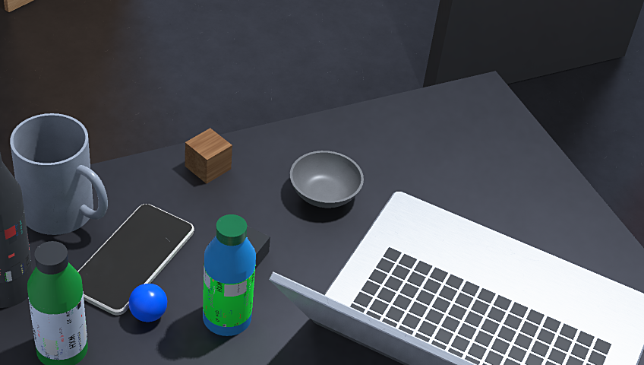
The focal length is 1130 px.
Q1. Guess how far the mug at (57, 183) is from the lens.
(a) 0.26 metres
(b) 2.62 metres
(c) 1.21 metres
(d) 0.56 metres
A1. c

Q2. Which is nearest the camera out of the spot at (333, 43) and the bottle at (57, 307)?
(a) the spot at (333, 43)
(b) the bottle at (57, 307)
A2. b

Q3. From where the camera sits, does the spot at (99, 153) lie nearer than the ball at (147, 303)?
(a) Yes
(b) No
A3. b

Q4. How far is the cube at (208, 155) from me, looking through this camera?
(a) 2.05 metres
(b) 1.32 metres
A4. b

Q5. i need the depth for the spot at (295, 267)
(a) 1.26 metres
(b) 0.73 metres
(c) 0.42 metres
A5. a

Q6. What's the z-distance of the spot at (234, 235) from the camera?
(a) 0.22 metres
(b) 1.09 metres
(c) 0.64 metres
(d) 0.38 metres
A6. b

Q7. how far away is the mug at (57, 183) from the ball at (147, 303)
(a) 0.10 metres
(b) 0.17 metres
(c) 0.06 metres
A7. b

